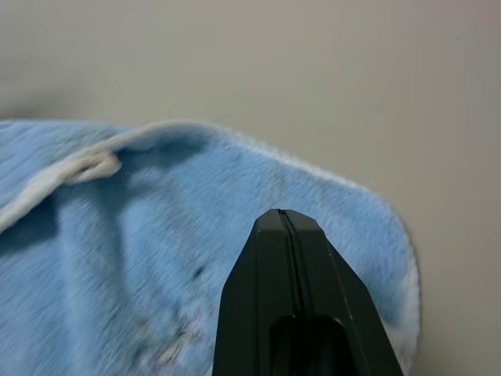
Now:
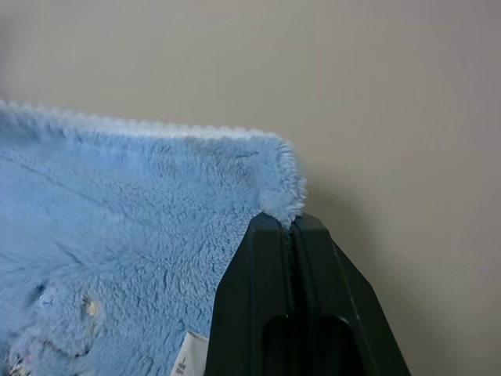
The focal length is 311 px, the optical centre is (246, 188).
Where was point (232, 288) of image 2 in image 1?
on the gripper
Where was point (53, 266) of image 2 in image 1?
hidden
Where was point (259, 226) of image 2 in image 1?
on the gripper
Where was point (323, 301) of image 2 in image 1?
on the gripper
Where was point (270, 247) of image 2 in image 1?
on the gripper
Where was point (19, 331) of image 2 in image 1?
hidden
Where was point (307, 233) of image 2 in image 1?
on the gripper
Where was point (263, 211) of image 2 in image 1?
moved
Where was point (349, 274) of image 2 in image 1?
on the gripper
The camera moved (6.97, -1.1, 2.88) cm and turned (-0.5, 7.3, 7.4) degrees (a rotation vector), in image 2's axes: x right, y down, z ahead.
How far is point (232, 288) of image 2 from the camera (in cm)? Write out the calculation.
Same point in image 1: it moves with the camera, so can't triangulate
Estimated depth ≈ 6.6 cm
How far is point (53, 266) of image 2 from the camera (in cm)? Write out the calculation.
Same point in image 1: hidden, so can't triangulate
Estimated depth ≈ 11.1 cm
